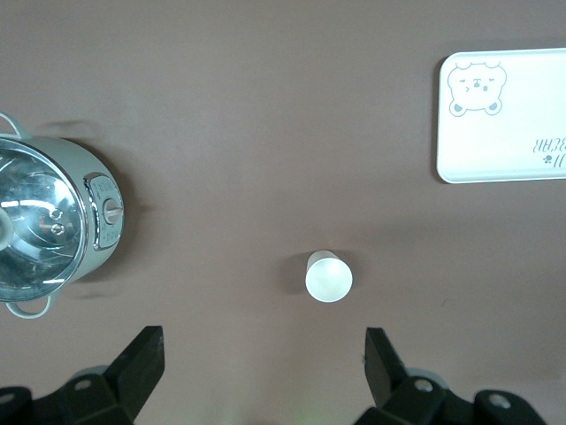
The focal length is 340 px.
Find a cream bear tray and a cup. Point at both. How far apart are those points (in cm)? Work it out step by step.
Cream bear tray: pixel (501, 99), depth ~ 59.6 cm
Cup: pixel (329, 274), depth ~ 55.7 cm
Difference in the image plane ~ 43.0 cm
Depth difference = 59.6 - 55.7 = 3.9 cm
Distance = sqrt(difference in the image plane**2 + depth difference**2) = sqrt(43.0**2 + 3.9**2) = 43.2 cm
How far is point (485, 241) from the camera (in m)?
0.644
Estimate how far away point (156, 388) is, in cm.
68.7
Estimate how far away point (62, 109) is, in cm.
58.9
